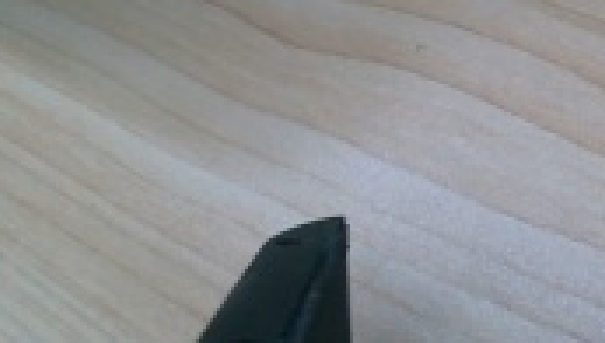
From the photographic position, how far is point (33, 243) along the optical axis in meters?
0.132

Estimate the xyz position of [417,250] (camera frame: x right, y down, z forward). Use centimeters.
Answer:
(1.8, 1.2, 11.8)

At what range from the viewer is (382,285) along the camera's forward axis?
11.6cm

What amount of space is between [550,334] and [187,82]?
8.0 cm

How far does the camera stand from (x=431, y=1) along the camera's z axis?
0.485ft

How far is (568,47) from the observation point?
0.445 ft

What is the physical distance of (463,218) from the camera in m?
0.119

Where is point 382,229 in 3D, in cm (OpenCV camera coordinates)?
(1.3, 0.9, 12.1)

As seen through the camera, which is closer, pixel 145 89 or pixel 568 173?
pixel 568 173

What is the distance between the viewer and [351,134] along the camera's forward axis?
5.23 inches

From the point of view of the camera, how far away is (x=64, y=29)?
0.159 meters

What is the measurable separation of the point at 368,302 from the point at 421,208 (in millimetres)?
18

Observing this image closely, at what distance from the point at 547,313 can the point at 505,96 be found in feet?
0.138

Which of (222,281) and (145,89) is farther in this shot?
(145,89)

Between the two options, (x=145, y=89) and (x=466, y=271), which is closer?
(x=466, y=271)

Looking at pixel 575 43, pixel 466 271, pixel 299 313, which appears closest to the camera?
pixel 299 313

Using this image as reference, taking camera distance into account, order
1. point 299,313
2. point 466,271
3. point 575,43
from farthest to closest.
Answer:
point 575,43, point 466,271, point 299,313

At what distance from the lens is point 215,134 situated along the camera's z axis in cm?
13.8

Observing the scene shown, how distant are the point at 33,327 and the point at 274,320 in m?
0.065

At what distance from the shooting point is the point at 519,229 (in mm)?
116

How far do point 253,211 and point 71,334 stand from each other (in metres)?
0.032

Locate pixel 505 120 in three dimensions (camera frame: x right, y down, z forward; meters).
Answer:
(0.035, -0.009, 0.129)
